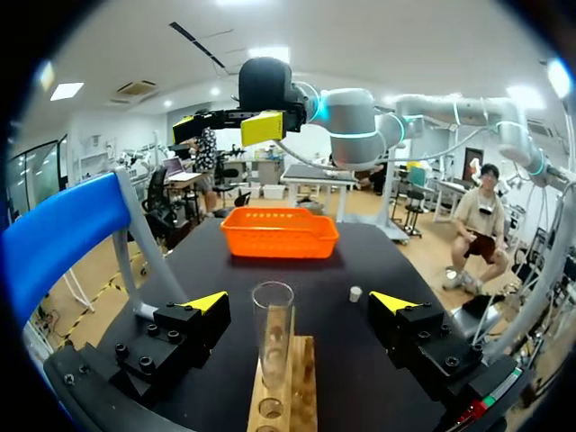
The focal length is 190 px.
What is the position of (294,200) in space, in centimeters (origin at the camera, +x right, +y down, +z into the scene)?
(-2.1, -23.6, 180.4)

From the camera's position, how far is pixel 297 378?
0.626ft

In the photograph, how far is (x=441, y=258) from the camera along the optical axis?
1869 mm

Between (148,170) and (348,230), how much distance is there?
274.1 cm

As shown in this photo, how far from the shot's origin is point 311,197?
3.681 metres

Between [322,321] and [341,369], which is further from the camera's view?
[322,321]

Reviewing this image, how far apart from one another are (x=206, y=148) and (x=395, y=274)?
271.6cm

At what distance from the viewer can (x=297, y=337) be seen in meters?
0.256

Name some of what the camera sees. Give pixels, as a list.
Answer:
- tube (273, 332)
- rack (290, 391)

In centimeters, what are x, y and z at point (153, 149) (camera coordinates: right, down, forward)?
(-222.9, -117.2, 217.3)

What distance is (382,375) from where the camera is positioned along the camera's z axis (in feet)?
0.636

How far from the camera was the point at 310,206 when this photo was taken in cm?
244.3

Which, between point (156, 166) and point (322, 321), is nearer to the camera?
point (322, 321)

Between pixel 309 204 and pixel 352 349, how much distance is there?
2.313m

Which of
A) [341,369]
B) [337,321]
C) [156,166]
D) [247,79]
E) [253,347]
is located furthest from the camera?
[156,166]

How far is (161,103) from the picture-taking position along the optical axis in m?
3.225

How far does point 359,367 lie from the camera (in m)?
0.214

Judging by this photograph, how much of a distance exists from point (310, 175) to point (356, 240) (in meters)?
1.366
